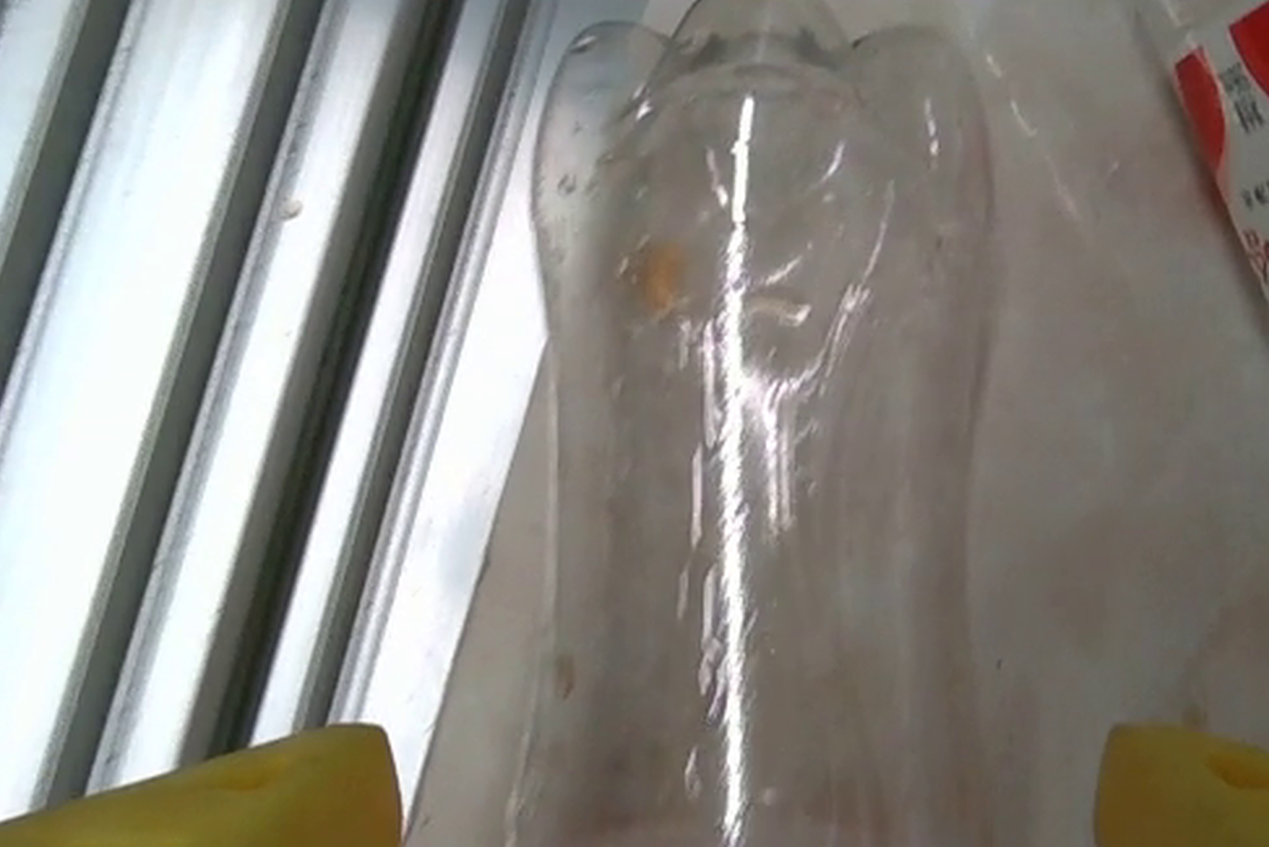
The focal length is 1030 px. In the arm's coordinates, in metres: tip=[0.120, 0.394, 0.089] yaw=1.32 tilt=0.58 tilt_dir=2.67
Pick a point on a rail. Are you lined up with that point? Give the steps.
Rail: at (228, 272)
Spot straight below the gripper: (681, 657)
Gap right in the image ≈ -0.073 m
Gap up in the image ≈ 0.062 m
Image right, in the arm's axes = (cos(yaw), sin(yaw)) = (cos(1.32), sin(1.32)) = (0.248, 0.969)
Image up, in the arm's axes = (-sin(yaw), cos(yaw)) = (-0.969, 0.248)
Move = gap right × image right + gap up × image up = -0.073 × (0.248, 0.969) + 0.062 × (-0.969, 0.248) = (-0.078, -0.055) m
Target = tip + move = (0.120, 0.394) + (-0.078, -0.055) = (0.042, 0.339) m
Distance to move = √((-0.078)² + (-0.055)²) = 0.095 m
Lined up (within 0.02 m)? 0.095 ≥ 0.02, so no
